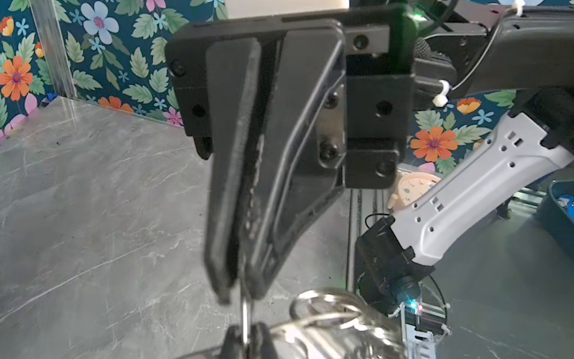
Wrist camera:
Q: camera to the point at (115, 176) longer than camera to the point at (304, 39)?
a: No b: Yes
A: b
Q: Is the point at (2, 61) further away from the camera than the point at (258, 93)?
a: Yes b: No
A: a
Q: The point at (46, 66) — depth?
a: 136.5 cm b: 76.0 cm
A: b
Q: Quick sanity check: the point at (116, 358) more than 120 cm out from the camera?
a: No b: Yes
A: a
Q: Camera distance of the point at (499, 352)?
a: 41.2 cm b: 57.7 cm c: 80.9 cm
A: b
Q: Can you measure the point at (258, 93) to the point at (499, 352)?
a: 61.3 cm b: 41.7 cm
A: a
Q: How far are the point at (46, 66) and the point at (116, 358) from each other?
a: 64.4 cm b: 31.2 cm
A: a
